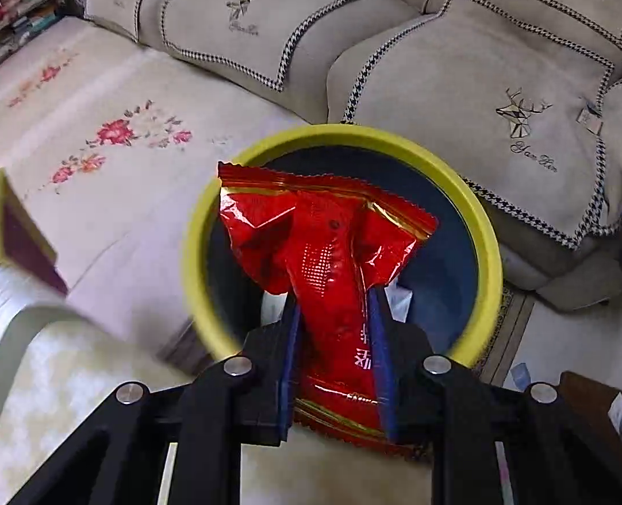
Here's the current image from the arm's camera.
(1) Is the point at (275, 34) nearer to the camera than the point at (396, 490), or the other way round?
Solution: the point at (396, 490)
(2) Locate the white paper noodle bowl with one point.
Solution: I can't see the white paper noodle bowl here.
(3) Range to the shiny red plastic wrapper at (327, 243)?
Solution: 10.9 centimetres
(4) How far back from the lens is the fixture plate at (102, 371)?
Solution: This photo doesn't show any fixture plate.
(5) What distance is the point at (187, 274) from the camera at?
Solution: 23.0 centimetres
